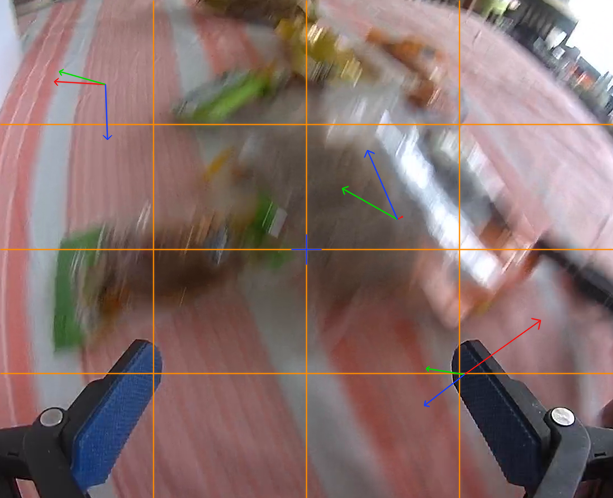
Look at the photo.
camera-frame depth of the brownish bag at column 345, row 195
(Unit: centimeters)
15.9 cm

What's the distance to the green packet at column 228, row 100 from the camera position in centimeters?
20.8 cm

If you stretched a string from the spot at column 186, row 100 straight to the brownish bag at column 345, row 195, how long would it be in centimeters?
13.0 cm

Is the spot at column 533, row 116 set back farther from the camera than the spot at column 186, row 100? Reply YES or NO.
YES

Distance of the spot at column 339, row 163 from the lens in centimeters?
16.2 cm

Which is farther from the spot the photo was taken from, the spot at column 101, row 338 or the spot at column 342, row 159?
the spot at column 342, row 159

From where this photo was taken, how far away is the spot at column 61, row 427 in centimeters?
5.6 cm

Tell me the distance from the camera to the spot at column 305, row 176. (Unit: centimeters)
16.5 cm

